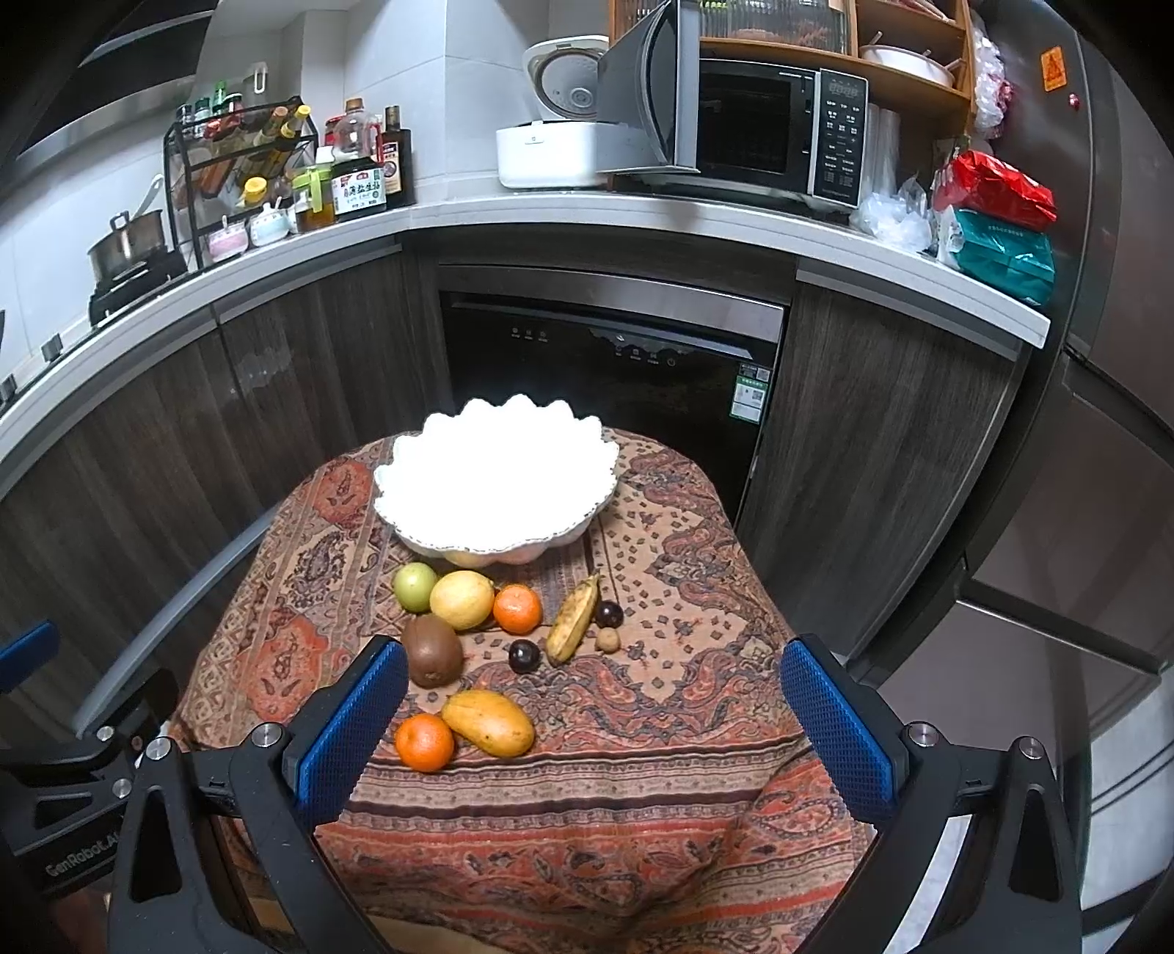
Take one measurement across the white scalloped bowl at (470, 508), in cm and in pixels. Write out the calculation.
Actual size ≈ 27.2 cm
Opposite edges: (380, 492), (615, 471)
Apparent size = √((615 − 380)² + (492 − 471)²) = 236 px
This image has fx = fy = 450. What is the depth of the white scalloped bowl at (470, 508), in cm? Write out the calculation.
Depth = focal length × actual size / apparent size = 450 × 27.2 / 236 = 51.9 cm
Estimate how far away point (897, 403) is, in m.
0.485
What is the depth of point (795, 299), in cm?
47.9
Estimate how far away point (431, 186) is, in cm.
74.5
